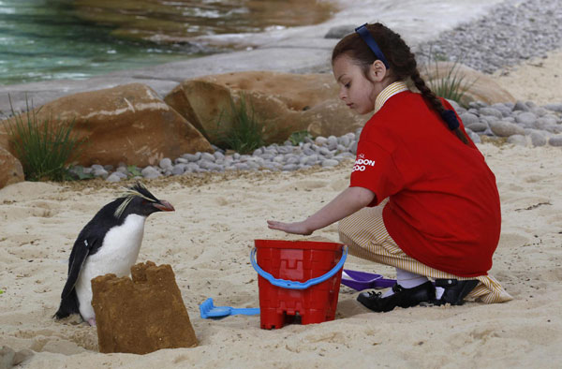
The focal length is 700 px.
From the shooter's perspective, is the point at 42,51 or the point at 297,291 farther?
the point at 42,51

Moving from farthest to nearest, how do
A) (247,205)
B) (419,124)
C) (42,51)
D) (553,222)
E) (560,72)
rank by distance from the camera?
(42,51), (560,72), (247,205), (553,222), (419,124)

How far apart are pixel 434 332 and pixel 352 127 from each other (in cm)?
455

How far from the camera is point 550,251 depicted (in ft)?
12.1

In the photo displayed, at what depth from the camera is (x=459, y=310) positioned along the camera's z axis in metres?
2.77

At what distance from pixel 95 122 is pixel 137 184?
2.92m

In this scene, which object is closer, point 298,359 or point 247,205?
point 298,359

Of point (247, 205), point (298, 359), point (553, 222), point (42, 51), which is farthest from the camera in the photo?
point (42, 51)

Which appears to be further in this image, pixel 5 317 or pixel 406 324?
pixel 5 317

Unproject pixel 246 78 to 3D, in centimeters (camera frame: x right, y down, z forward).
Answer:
(-37, -114, 747)

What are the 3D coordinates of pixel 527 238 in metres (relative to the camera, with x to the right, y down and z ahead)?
(1.41, 0.31, 3.96)

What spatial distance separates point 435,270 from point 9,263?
2.42 meters

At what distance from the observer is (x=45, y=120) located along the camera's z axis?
5.86 m

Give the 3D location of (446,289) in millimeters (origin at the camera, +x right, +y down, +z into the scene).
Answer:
(681, 434, 2865)

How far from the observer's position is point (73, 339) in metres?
2.83

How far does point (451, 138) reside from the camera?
277cm

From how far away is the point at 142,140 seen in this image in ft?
20.9

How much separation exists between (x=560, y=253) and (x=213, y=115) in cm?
431

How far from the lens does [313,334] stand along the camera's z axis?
2506 millimetres

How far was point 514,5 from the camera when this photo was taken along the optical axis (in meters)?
16.8

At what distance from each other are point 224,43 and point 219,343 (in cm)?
1220

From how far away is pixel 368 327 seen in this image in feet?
8.23

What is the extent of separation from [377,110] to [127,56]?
10.7 m
